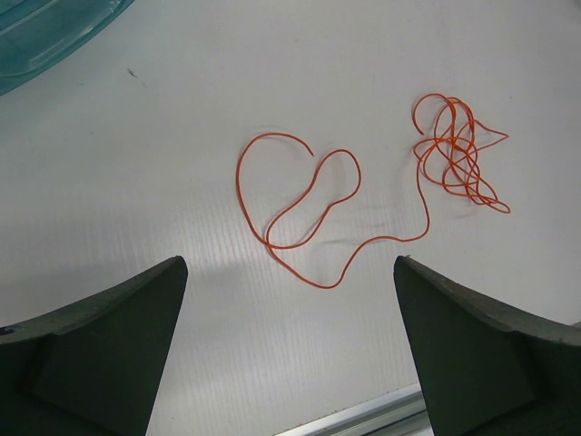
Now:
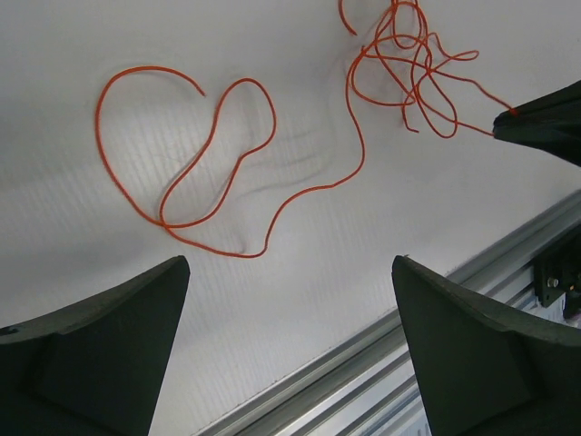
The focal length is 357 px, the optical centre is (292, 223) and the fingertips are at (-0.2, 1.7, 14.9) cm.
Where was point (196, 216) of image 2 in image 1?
[291, 242]
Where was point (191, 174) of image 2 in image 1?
[292, 211]
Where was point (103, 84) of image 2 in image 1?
[247, 142]
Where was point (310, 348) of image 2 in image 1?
[371, 386]
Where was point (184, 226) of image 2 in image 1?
[282, 248]
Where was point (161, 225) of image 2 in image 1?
[265, 244]
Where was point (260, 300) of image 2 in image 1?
[329, 328]
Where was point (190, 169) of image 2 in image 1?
[292, 206]
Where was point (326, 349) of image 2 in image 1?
[384, 393]
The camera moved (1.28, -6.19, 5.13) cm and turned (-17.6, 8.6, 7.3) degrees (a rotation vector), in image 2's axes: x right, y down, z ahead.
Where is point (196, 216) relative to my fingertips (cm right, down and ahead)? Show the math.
Same point in image 1: (291, 242)
Lens distortion: small
Without the rotation = (291, 242) rotated by (17.6, -8.6, -7.3) degrees = (231, 134)
Parallax in y = 134 - 216 = -82 px
Pixels from centre = 134 - 223 = -89 px
Depth = (focal length * move down - pixels from centre * move ahead) / parallax = (357 * (-6.19) - (-89) * 5.13) / (-82) = (-2209.83 - (-456.57)) / (-82) = -1753.26 / (-82) = 21.4 cm
Right of the camera = (x - centre x) * depth / focal length = (196 - 292) * 21.4 / 357 = -5.8 cm
Down from the camera = (y - centre y) * depth / focal length = (216 - 223) * 21.4 / 357 = -0.4 cm
Offset = (right, down, depth) - fingertips = (-5.8, -0.4, 21.4) - (-0.2, 1.7, 14.9) = (-5.6, -2.1, 6.5) cm
Is that point where the fingertips would close? no
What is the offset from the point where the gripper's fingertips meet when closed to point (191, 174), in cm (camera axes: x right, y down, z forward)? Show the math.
Same point in image 1: (292, 211)
Lens distortion: small
Without the rotation = (292, 211) rotated by (17.6, -8.6, -7.3) degrees = (227, 99)
Parallax in y = 99 - 174 = -75 px
Pixels from centre = 99 - 223 = -124 px
Depth = (focal length * move down - pixels from centre * move ahead) / parallax = (357 * (-6.19) - (-124) * 5.13) / (-75) = (-2209.83 - (-636.12)) / (-75) = -1573.71 / (-75) = 21.0 cm
Right of the camera = (x - centre x) * depth / focal length = (191 - 292) * 21.0 / 357 = -5.9 cm
Down from the camera = (y - centre y) * depth / focal length = (174 - 223) * 21.0 / 357 = -2.9 cm
Offset = (right, down, depth) - fingertips = (-5.9, -2.9, 21.0) - (-0.2, 1.7, 14.9) = (-5.7, -4.6, 6.1) cm
Is that point where the fingertips would close? no
